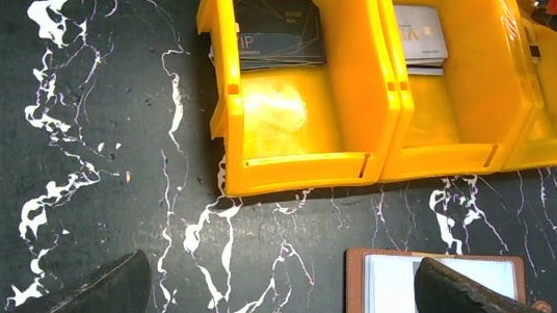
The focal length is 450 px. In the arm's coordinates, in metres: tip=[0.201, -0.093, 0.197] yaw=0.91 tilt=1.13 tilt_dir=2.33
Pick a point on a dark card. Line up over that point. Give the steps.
Dark card: at (277, 32)
Going straight down, the gripper lands at: (202, 292)
Error right in the image: about 0.050 m
Error up in the image: about 0.211 m
Image right, in the arm's axes = (cos(yaw), sin(yaw)) = (cos(0.91), sin(0.91)) = (0.614, 0.790)
Image up, in the arm's axes = (-sin(yaw), cos(yaw)) = (-0.790, 0.614)
Move = error right * image right + error up * image up = 0.050 * (0.614, 0.790) + 0.211 * (-0.790, 0.614) = (-0.136, 0.169) m
Goal = tip + move = (0.201, -0.093) + (-0.136, 0.169) = (0.065, 0.076) m
Length of the move = sqrt((-0.136)^2 + 0.169^2) = 0.217 m
Lined up before the move (within 0.02 m)? 0.217 >= 0.02, so no
